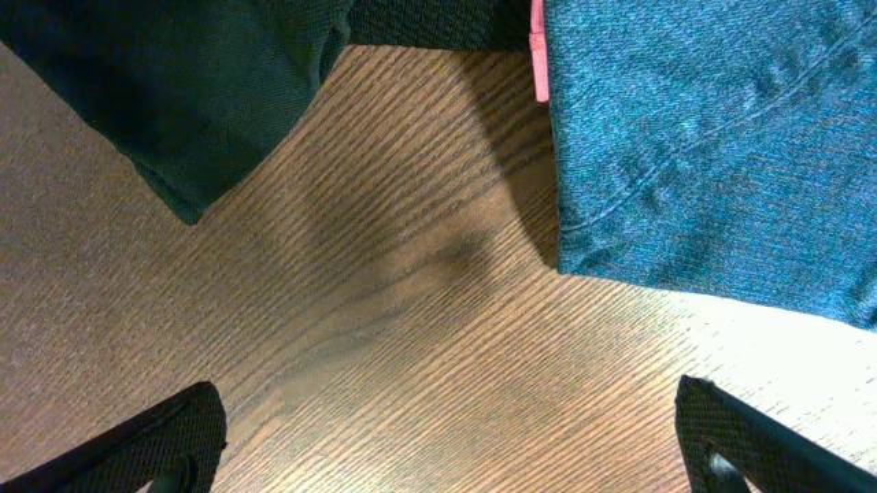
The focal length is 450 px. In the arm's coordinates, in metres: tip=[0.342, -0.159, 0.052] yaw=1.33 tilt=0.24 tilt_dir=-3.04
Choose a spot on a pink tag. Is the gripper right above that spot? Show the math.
Pink tag: pixel (540, 25)
Where the gripper would land: (450, 309)
Error right in the picture: about 0.023 m
Error up in the picture: about 0.085 m
Picture right, in the arm's axes = (cos(yaw), sin(yaw)) = (cos(1.33), sin(1.33)) = (0.238, 0.971)
Picture up, in the arm's axes = (-sin(yaw), cos(yaw)) = (-0.971, 0.238)
Move = error right * picture right + error up * picture up = 0.023 * (0.238, 0.971) + 0.085 * (-0.971, 0.238) = (-0.077, 0.043) m
New position = tip + move = (0.342, -0.159) + (-0.077, 0.043) = (0.265, -0.116) m
Length of the move = sqrt((-0.077)^2 + 0.043^2) = 0.088 m
Lined up (within 0.02 m)? 0.088 >= 0.02, so no
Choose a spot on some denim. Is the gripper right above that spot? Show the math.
Denim: pixel (714, 91)
Where the gripper would land: (450, 309)
Error right in the picture: about 0.071 m
Error up in the picture: about 0.070 m
Picture right, in the arm's axes = (cos(yaw), sin(yaw)) = (cos(1.33), sin(1.33)) = (0.238, 0.971)
Picture up, in the arm's axes = (-sin(yaw), cos(yaw)) = (-0.971, 0.238)
Move = error right * picture right + error up * picture up = 0.071 * (0.238, 0.971) + 0.070 * (-0.971, 0.238) = (-0.051, 0.086) m
New position = tip + move = (0.342, -0.159) + (-0.051, 0.086) = (0.291, -0.073) m
Length of the move = sqrt((-0.051)^2 + 0.086^2) = 0.100 m
Lined up (within 0.02 m)? 0.100 >= 0.02, so no
